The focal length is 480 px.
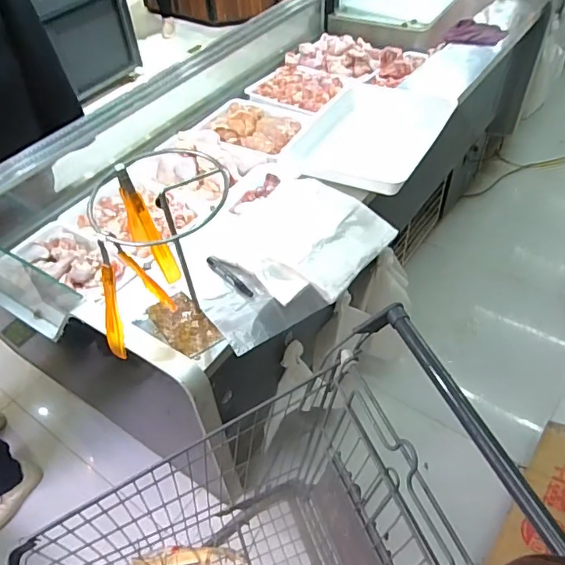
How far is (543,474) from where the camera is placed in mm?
1298

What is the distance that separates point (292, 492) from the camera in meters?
1.08

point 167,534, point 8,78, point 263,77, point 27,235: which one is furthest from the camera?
point 263,77

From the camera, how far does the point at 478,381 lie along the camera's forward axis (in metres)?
1.88

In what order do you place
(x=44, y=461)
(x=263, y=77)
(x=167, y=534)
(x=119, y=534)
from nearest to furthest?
(x=119, y=534) → (x=167, y=534) → (x=44, y=461) → (x=263, y=77)

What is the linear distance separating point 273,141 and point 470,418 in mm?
1363

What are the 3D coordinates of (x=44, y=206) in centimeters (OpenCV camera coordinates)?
(-74.4, -23.1, 153.7)

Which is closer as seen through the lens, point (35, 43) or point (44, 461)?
point (35, 43)

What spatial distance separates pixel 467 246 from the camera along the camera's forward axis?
2295 mm

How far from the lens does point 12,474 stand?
4.781 ft

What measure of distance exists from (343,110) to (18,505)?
1532 mm

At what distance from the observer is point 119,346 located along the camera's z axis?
2.389ft

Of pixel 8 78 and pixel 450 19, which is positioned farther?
pixel 450 19

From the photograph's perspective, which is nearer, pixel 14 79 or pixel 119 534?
pixel 119 534

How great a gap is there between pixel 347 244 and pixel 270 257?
0.16 m

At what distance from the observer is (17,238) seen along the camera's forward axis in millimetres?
1455

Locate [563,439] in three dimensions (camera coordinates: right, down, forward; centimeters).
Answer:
(81.3, 46.0, 137.0)

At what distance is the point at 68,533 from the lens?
2.550 ft

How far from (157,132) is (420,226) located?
1087 mm

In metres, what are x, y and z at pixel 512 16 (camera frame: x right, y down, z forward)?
(0.855, -0.976, 1.930)

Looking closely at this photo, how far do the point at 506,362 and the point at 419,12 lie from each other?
1763 millimetres

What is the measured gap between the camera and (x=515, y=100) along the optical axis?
2.13m

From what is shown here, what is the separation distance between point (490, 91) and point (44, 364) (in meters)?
1.95
